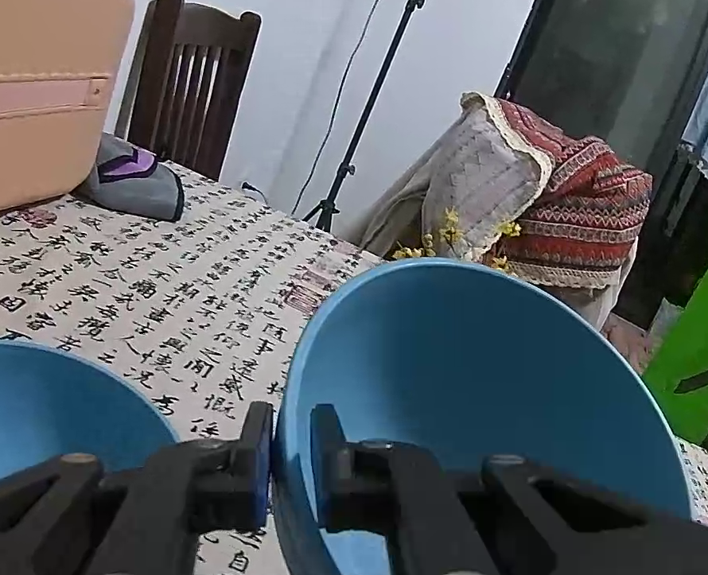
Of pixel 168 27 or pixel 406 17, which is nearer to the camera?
pixel 168 27

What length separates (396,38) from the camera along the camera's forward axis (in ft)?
5.85

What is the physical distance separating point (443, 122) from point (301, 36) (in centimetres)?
58.1

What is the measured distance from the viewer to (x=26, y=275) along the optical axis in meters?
0.44

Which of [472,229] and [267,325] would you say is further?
[472,229]

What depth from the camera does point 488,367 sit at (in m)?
0.23

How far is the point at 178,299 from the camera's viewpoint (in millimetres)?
522

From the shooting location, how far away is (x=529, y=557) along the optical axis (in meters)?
0.08

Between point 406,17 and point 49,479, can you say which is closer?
point 49,479

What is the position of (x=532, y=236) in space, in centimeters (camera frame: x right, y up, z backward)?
(38.5, 10.7, -123.9)

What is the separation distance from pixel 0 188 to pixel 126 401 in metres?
0.33

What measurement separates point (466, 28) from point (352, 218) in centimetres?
76.4

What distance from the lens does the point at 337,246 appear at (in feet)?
2.67

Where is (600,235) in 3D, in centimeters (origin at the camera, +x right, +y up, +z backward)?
(54.1, 10.9, -122.2)

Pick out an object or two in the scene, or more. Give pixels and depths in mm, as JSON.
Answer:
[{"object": "table", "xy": [109, 298], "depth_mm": 474}, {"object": "large blue bowl", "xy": [459, 394], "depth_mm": 234}]

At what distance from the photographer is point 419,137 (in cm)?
196.2

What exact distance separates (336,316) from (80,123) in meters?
0.48

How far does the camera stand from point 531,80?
204.8 cm
